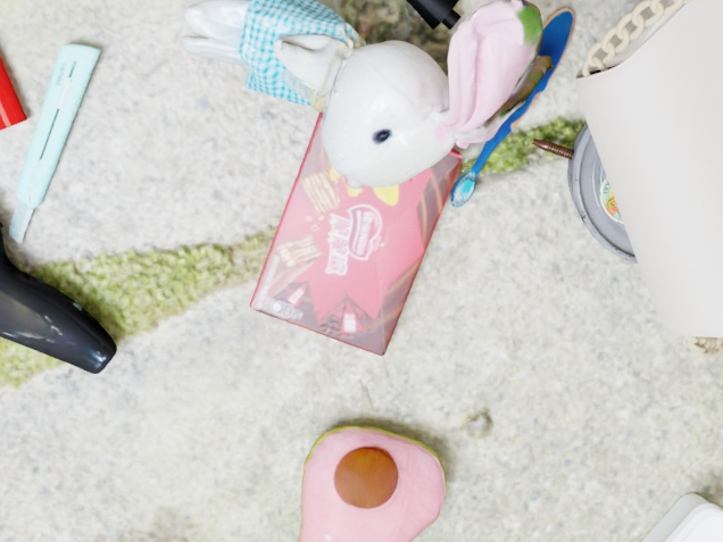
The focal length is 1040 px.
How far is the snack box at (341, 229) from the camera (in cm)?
63.0
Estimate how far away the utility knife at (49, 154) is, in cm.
62.1
